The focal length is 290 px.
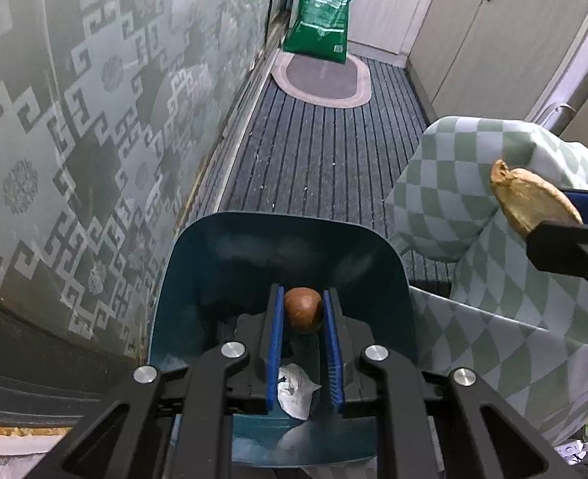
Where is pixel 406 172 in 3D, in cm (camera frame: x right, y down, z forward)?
(13.5, -7.9, 32.7)

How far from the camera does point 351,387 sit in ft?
0.233

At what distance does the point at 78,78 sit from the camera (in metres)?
0.124

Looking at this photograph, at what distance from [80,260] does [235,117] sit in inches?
20.14

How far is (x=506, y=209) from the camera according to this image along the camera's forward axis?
82 mm

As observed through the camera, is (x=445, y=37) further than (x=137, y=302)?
Yes

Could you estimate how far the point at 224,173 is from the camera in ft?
1.934

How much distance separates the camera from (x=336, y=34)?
96.4cm

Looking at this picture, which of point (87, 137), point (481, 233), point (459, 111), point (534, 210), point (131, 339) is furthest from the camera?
point (459, 111)

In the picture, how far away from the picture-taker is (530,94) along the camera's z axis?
0.409 metres

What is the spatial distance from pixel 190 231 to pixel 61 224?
12.4cm

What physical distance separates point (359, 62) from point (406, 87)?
0.782 ft

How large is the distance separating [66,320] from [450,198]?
34.1cm

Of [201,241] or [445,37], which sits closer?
[201,241]

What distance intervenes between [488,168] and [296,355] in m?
0.405

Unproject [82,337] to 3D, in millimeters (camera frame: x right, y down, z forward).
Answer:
(-172, 82, 182)

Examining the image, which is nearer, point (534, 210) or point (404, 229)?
point (534, 210)

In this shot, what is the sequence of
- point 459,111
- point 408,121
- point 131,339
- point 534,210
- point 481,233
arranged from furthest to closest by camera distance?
point 408,121, point 459,111, point 131,339, point 481,233, point 534,210

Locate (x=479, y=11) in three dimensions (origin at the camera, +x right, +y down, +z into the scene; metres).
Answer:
(0.558, -0.678, 0.538)

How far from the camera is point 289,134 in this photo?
2.514 feet

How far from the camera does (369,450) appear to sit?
19.2cm

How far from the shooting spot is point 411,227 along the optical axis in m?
0.317

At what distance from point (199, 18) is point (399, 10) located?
1134 millimetres
